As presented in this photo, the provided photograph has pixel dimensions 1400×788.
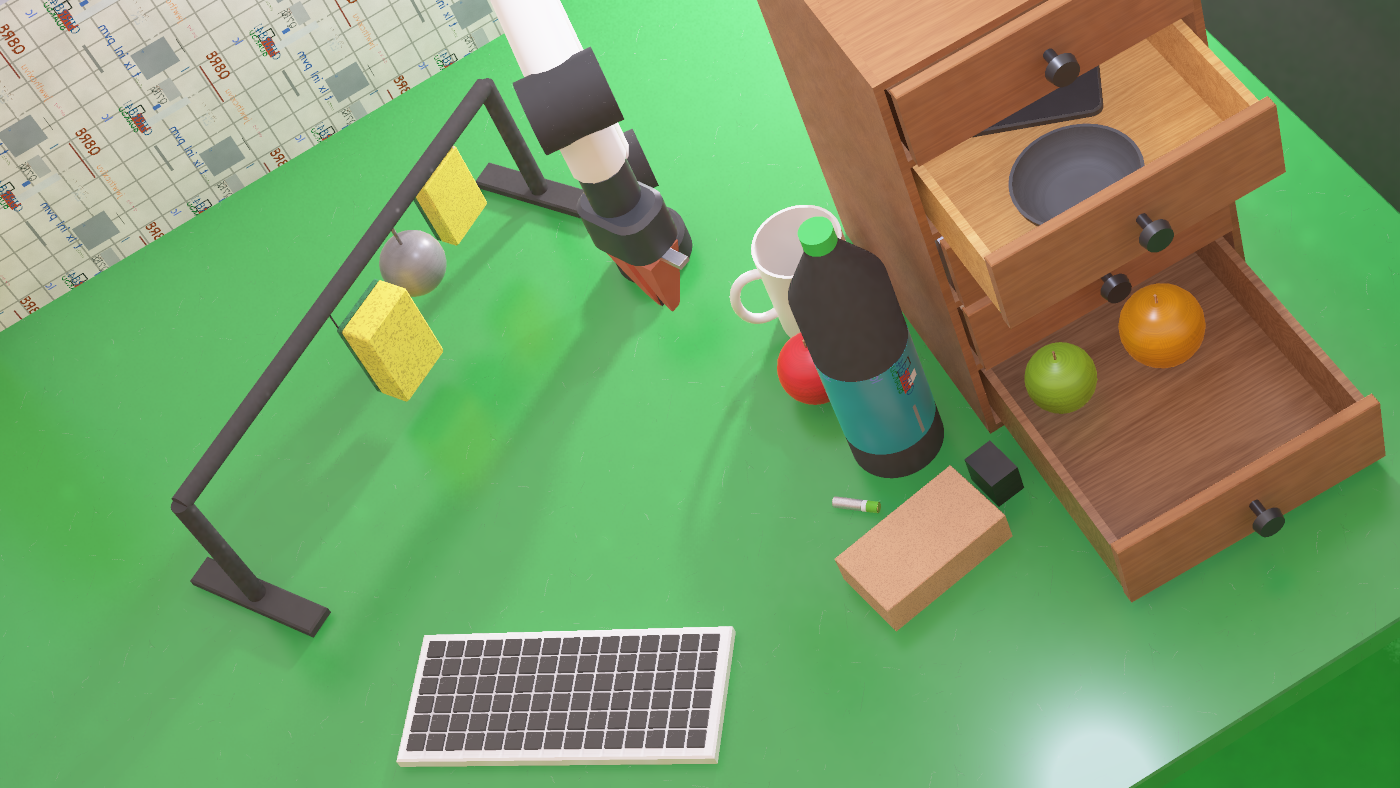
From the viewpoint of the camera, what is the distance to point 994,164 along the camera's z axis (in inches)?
77.10

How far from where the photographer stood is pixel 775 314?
227.7cm

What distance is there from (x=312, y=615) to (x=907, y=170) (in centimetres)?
76.1

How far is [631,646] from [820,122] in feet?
1.641

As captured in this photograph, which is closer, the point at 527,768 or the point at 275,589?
the point at 527,768

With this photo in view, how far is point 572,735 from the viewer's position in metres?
2.084

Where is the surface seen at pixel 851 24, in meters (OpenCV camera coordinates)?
(0.118, -0.288, 1.839)

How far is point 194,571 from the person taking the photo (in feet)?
7.675

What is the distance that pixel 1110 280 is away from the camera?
2024mm

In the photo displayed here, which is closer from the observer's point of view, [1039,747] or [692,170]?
[1039,747]

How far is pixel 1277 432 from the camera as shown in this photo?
2061mm

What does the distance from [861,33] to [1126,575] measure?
510 mm

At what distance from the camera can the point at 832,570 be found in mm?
2125

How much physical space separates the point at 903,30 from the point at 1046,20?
10.9 cm

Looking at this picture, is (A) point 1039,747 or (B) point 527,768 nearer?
(A) point 1039,747

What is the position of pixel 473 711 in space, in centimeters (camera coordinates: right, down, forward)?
(-20.4, 28.6, 213.0)

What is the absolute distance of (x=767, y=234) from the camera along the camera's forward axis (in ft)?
7.378
